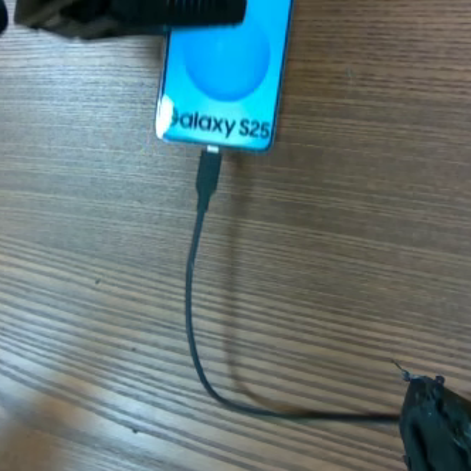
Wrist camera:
9 cm forward along the gripper axis — would that still leave it short of the phone at column 224, row 61?
(a) Yes
(b) No
(a)
Could you work out how far sideways the hand has to go to line up with the phone at column 224, row 61?
(a) right 2.3 cm
(b) left 2.3 cm
(a)
